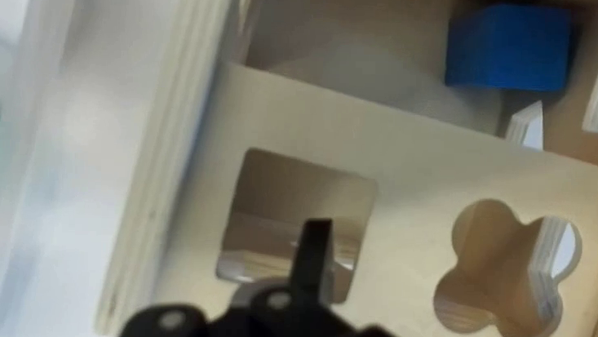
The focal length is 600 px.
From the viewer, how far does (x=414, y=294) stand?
0.537 ft

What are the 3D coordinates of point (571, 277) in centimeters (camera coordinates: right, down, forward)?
(7.9, 3.2, 16.5)

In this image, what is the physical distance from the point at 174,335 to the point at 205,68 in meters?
0.07

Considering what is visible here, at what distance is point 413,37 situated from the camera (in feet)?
0.87

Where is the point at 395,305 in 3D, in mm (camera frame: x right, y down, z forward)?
(27, 38, 164)

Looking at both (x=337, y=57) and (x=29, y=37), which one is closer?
(x=29, y=37)

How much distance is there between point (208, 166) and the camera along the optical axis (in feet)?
0.51

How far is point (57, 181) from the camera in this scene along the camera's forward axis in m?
0.28

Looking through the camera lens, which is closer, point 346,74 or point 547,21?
point 547,21

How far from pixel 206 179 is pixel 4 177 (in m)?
0.05

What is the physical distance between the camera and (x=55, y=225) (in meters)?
0.28

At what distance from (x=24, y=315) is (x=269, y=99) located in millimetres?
192

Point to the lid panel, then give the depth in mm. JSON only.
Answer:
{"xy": [408, 172], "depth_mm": 159}

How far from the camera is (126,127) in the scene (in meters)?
0.27

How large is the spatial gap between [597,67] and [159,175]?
0.15 meters

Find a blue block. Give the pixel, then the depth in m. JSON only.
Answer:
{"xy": [511, 46], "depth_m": 0.216}

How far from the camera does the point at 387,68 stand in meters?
0.27

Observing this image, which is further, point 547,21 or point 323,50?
point 323,50

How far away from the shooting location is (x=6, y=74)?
0.868 feet
